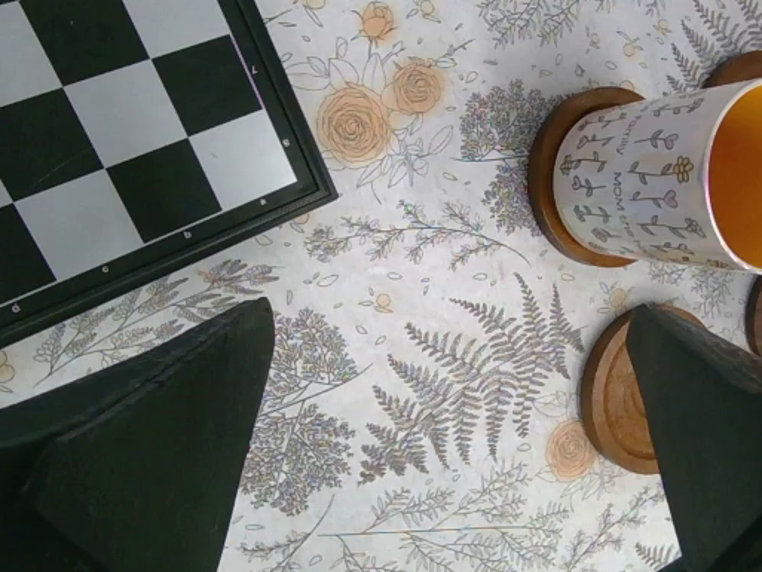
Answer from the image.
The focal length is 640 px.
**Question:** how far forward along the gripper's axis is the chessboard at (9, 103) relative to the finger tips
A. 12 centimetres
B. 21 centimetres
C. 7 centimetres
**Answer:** A. 12 centimetres

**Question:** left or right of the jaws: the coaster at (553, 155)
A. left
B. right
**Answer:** B. right

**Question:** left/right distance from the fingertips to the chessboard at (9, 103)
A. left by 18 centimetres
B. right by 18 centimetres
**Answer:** A. left by 18 centimetres

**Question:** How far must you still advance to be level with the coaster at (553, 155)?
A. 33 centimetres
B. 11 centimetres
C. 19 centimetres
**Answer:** C. 19 centimetres

